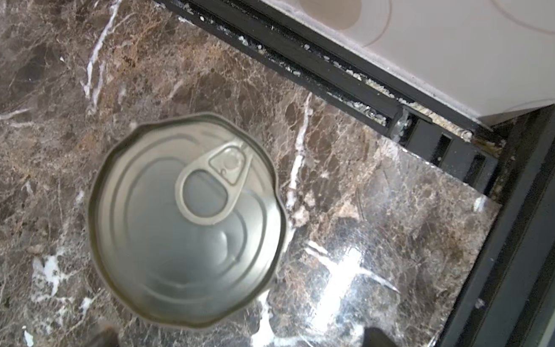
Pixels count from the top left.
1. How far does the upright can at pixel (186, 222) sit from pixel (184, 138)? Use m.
Best guess: 0.029 m.
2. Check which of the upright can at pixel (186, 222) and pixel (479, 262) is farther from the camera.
It's pixel (479, 262).
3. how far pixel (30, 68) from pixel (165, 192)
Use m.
Estimated: 0.202 m.
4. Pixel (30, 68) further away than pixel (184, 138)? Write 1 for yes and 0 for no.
1
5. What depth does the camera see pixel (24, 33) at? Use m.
Estimated at 0.204 m.
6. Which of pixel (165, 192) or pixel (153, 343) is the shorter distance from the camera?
Pixel (165, 192) is closest.
